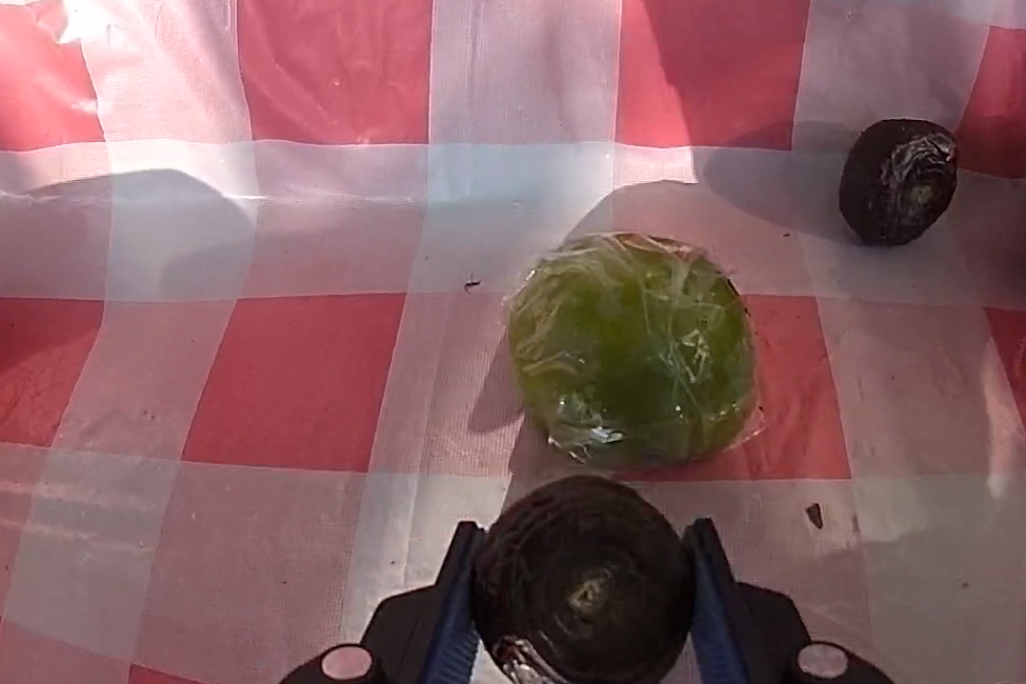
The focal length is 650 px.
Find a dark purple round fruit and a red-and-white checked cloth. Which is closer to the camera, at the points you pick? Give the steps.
Dark purple round fruit: at (582, 622), depth ~ 9.6 cm
Red-and-white checked cloth: at (340, 38), depth ~ 12.9 cm
Comparison: 9.6 < 12.9
Closer to the camera: dark purple round fruit
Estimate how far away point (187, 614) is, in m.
0.122
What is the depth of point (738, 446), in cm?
14.4
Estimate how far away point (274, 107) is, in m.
0.144
